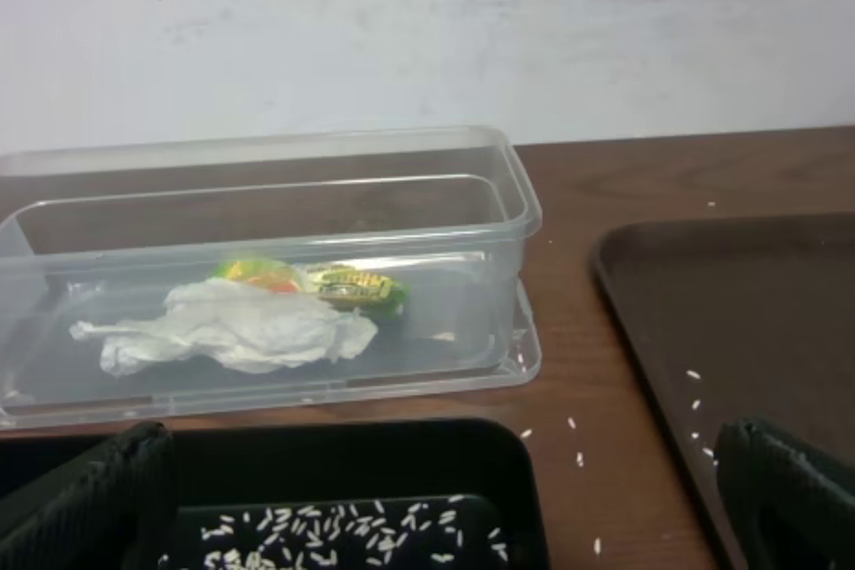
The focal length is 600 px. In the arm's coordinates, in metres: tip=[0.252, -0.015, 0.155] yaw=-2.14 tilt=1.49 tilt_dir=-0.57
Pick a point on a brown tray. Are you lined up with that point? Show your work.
Brown tray: pixel (841, 320)
Going straight down, the gripper lands: below the picture
Offset right in the picture ≈ 0.243 m
Offset up in the picture ≈ 0.222 m
Picture right, in the arm's axes = (cos(yaw), sin(yaw)) = (cos(-2.14), sin(-2.14)) = (-0.539, -0.842)
Picture up, in the arm's axes = (-sin(yaw), cos(yaw)) = (0.842, -0.539)
Move = offset right * picture right + offset up * picture up = 0.243 * (-0.539, -0.842) + 0.222 * (0.842, -0.539) = (0.056, -0.324) m
Target = tip + move = (0.252, -0.015) + (0.056, -0.324) = (0.308, -0.339) m
Length of the move = sqrt(0.056^2 + (-0.324)^2) = 0.329 m
Lined up (within 0.02 m)? 0.329 >= 0.02, so no
